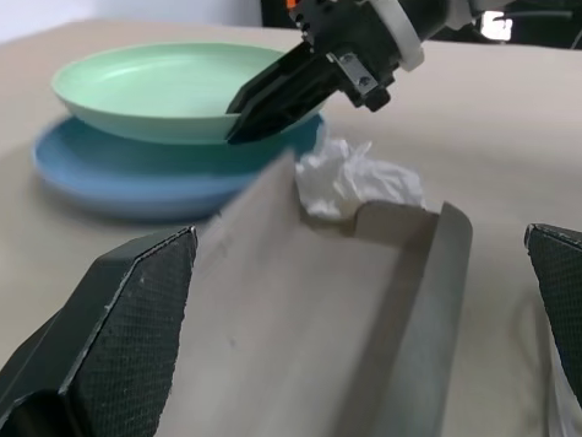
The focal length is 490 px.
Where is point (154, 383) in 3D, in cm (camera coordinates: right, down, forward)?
(-2.2, 2.7, 7.9)

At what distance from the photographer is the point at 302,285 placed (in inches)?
9.04

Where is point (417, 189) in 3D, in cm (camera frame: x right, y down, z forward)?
(6.4, -1.5, 24.0)

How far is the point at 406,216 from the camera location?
23.8 centimetres

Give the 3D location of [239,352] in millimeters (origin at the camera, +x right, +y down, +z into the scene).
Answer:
(-21, 54, 197)

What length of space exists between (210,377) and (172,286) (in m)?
0.113

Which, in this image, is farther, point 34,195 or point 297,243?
point 34,195

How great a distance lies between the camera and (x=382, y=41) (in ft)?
0.833

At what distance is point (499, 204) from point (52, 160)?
275mm

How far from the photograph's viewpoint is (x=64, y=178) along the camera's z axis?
0.292 metres

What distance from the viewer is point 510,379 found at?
17.9 cm

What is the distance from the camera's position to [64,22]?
77.7 cm

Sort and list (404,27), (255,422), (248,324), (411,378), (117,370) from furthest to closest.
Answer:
(404,27), (248,324), (255,422), (411,378), (117,370)

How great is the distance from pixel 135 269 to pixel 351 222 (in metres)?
0.185

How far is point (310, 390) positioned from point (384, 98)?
0.170 metres

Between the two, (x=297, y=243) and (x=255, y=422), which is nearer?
(x=255, y=422)

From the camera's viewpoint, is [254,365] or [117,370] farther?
[254,365]

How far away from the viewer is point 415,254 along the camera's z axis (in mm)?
243

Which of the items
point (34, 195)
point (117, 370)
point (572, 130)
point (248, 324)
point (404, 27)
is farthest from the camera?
point (572, 130)

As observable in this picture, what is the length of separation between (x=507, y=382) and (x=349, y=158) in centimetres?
12.4

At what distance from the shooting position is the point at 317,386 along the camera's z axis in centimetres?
18.2

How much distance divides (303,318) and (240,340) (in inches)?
1.12

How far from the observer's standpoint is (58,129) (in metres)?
0.327
